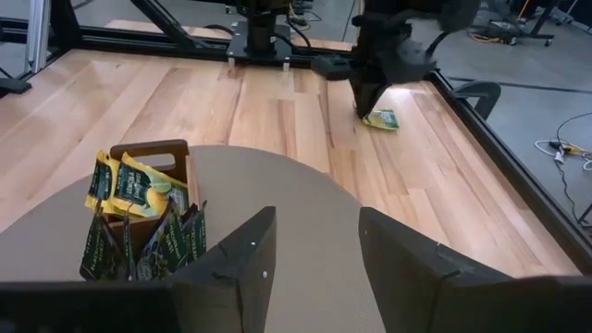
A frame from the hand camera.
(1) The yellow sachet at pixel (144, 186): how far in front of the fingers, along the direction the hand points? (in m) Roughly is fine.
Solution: 0.15 m
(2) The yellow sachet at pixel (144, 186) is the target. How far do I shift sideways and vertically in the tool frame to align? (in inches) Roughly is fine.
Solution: left by 6 in, down by 2 in
